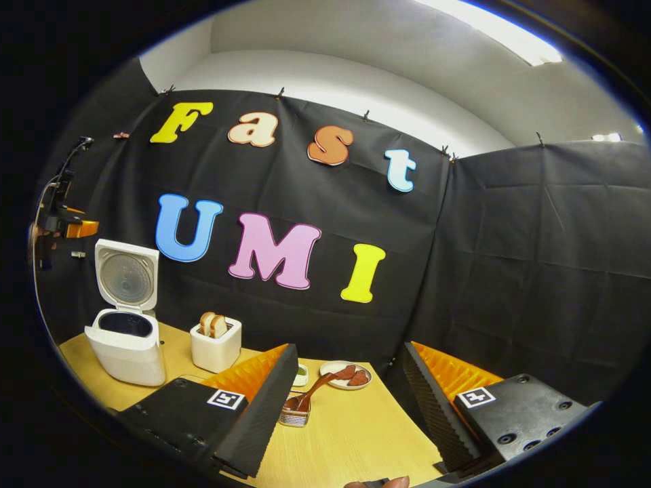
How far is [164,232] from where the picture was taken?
761mm

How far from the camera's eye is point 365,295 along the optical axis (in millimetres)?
979

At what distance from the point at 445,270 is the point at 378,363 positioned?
2.188 feet

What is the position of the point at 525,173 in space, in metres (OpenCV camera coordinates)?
(0.931, -0.398, 0.642)

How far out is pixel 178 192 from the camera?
0.775 metres

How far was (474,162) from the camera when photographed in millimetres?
963

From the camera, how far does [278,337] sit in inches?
35.15

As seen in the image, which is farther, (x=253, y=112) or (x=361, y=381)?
(x=253, y=112)

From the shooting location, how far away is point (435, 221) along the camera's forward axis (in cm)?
109.2

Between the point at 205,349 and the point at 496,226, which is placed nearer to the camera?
the point at 205,349

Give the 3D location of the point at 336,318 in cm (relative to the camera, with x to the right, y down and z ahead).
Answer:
(4.2, 38.6, 94.6)

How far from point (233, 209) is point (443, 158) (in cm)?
125.2

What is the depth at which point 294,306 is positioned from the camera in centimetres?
91.6

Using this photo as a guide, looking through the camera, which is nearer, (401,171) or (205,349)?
(205,349)

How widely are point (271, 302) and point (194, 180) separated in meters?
0.704

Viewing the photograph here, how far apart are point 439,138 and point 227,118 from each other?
4.434 ft

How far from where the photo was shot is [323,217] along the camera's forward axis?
959 mm
